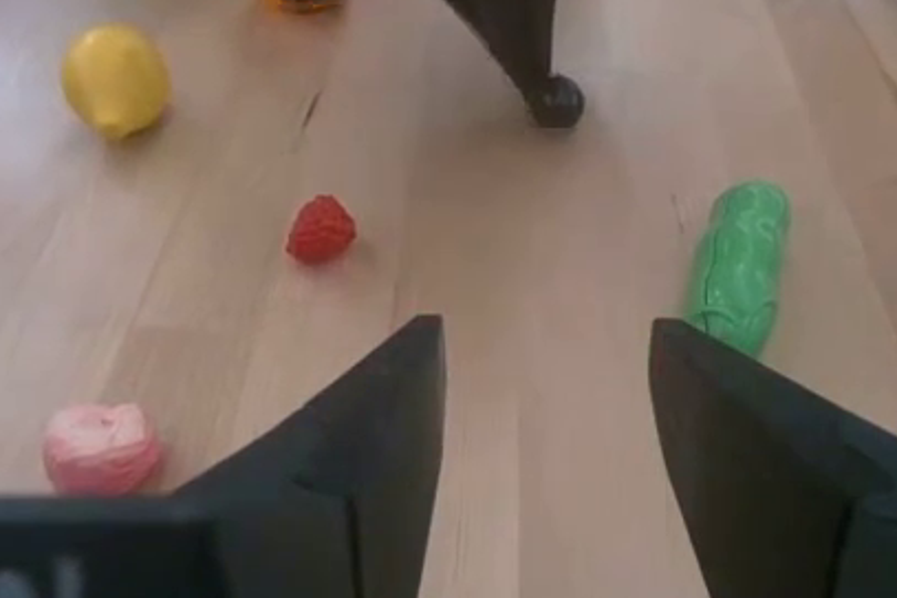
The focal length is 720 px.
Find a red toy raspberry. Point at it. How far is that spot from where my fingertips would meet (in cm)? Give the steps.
Where the fingertips would meet: pixel (556, 358), depth ≈ 10.9 cm
Red toy raspberry: pixel (325, 228), depth ≈ 27.3 cm
Ahead = object depth - fingertip depth = 27.3 - 10.9 = 16.4 cm
Right of the fingertips ≈ -7.2 cm
Down from the fingertips ≈ -2.2 cm
Straight-line distance = sqrt(ahead^2 + right^2 + down^2) = sqrt(16.4^2 + (-7.2)^2 + (-2.2)^2) = 18.0 cm
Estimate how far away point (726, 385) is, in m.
0.083
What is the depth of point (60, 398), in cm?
24.4
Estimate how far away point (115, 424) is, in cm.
21.3
